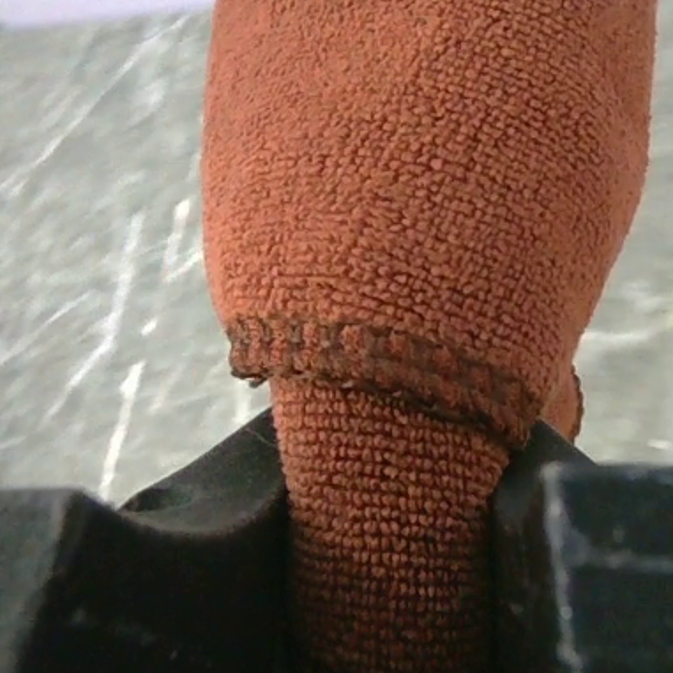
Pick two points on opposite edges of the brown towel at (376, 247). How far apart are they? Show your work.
Actual span ≈ 4.9 cm
Edge pixels: (205, 226), (605, 277)
Span in pixels = sqrt((605 - 205)^2 + (277 - 226)^2) = 403 px
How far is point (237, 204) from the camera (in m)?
0.09
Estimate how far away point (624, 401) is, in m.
0.37
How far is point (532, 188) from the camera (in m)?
0.09
